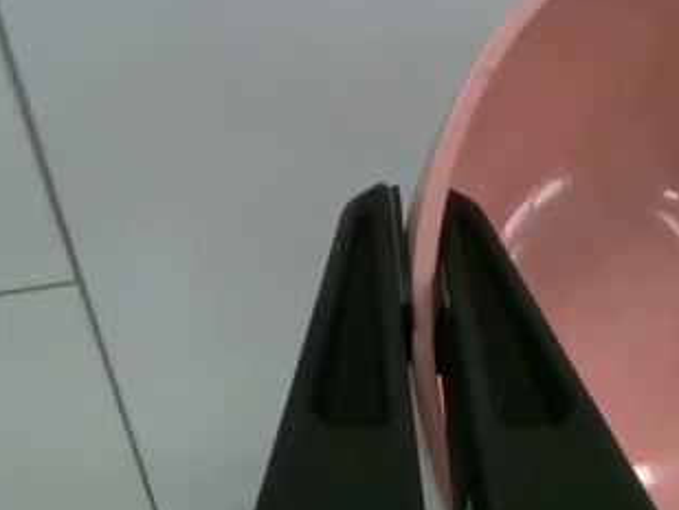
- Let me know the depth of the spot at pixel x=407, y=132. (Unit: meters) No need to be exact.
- 0.29 m
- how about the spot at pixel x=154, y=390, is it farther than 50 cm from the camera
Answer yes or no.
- no
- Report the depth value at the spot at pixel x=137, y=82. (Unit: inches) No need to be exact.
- 10 in
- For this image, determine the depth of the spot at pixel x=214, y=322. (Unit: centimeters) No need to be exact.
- 33 cm
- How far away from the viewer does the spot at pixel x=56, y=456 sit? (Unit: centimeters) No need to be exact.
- 37 cm
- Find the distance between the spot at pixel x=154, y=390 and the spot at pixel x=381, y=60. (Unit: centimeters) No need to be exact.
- 19 cm
